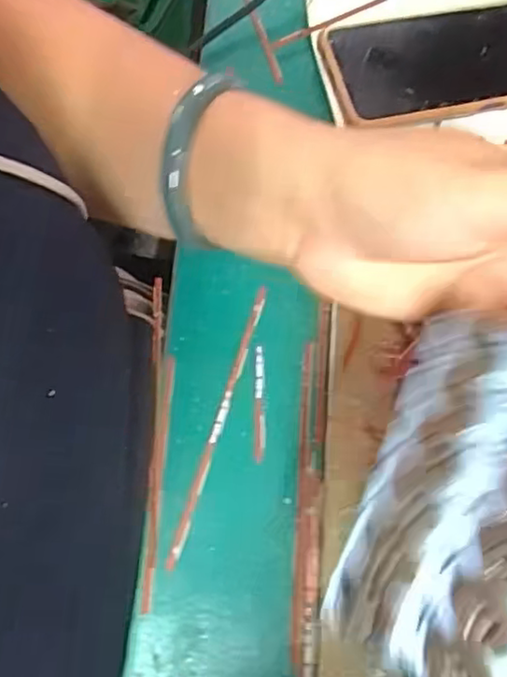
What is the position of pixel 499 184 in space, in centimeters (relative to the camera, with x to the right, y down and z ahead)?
(7.2, -4.5, 18.9)

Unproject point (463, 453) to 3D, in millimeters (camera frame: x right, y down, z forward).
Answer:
(65, 35, 213)

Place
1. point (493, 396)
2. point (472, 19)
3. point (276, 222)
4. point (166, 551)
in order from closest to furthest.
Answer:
point (493, 396) → point (276, 222) → point (166, 551) → point (472, 19)

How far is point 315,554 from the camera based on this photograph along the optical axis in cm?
33.4

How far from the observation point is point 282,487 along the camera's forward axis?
1.122 feet

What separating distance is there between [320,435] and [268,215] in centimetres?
15.1

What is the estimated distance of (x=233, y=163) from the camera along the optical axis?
229 mm

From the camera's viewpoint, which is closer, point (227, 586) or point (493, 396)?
point (493, 396)

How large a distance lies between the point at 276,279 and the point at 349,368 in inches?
2.45

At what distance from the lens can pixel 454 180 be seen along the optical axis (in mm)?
193

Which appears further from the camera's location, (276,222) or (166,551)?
(166,551)

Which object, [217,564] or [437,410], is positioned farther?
[217,564]

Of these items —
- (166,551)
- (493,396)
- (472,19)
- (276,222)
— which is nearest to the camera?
(493,396)

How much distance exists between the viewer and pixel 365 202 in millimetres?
207

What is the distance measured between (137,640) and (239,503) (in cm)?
7.5

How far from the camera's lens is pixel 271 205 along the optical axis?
0.230m

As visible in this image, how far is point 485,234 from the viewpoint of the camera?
0.200m

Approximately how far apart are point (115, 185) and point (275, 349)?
0.134 meters

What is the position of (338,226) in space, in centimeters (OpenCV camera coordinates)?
(2.8, -3.8, 21.8)

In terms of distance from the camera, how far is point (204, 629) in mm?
324

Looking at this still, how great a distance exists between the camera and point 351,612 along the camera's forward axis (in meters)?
0.222

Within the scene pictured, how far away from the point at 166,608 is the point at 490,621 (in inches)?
6.71

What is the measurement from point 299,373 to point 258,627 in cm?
12.1
